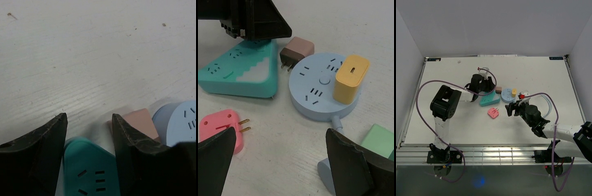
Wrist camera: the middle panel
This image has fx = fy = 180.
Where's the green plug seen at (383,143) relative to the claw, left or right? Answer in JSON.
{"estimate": "right"}
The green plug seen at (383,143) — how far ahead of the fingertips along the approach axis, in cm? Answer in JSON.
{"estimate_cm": 2.0}
